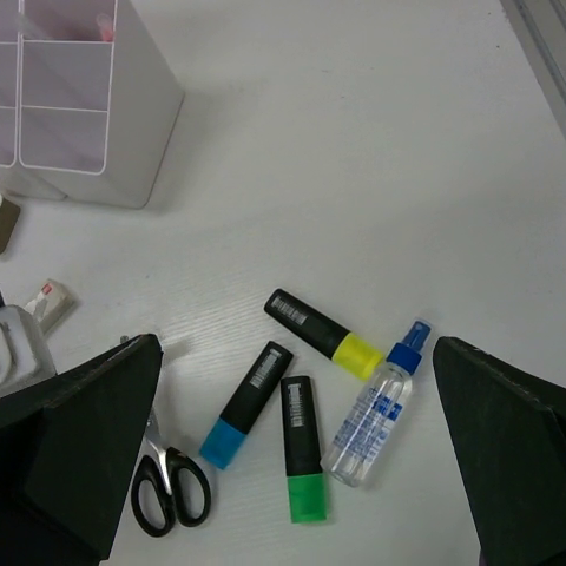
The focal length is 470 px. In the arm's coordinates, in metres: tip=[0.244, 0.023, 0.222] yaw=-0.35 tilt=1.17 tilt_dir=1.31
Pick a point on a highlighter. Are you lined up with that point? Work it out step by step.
Highlighter: at (330, 339)
Going straight down, the gripper lands at: (356, 393)
Offset right in the picture ≈ -0.017 m
Offset up in the picture ≈ 0.040 m
Picture right, in the arm's axes = (cos(yaw), sin(yaw)) = (cos(-0.35), sin(-0.35)) = (0.939, -0.343)
Picture up, in the arm's axes = (-sin(yaw), cos(yaw)) = (0.343, 0.939)
Move = offset right * picture right + offset up * picture up = -0.017 * (0.939, -0.343) + 0.040 * (0.343, 0.939) = (-0.002, 0.043) m
New position = tip + move = (0.244, 0.023) + (-0.002, 0.043) = (0.242, 0.066) m
Length of the move = sqrt((-0.002)^2 + 0.043^2) = 0.043 m
Lined up (within 0.02 m)? 0.043 >= 0.02, so no
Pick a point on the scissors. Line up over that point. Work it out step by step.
Scissors: at (160, 466)
Going straight down, the gripper lands at: (356, 393)
Offset right in the picture ≈ -0.153 m
Offset up in the picture ≈ -0.055 m
Picture right, in the arm's axes = (cos(yaw), sin(yaw)) = (cos(-0.35), sin(-0.35)) = (0.939, -0.343)
Picture up, in the arm's axes = (-sin(yaw), cos(yaw)) = (0.343, 0.939)
Move = offset right * picture right + offset up * picture up = -0.153 * (0.939, -0.343) + (-0.055) * (0.343, 0.939) = (-0.163, 0.001) m
New position = tip + move = (0.244, 0.023) + (-0.163, 0.001) = (0.081, 0.024) m
Length of the move = sqrt((-0.163)^2 + 0.001^2) = 0.163 m
Lined up to begin with (within 0.02 m)? 0.163 >= 0.02, so no
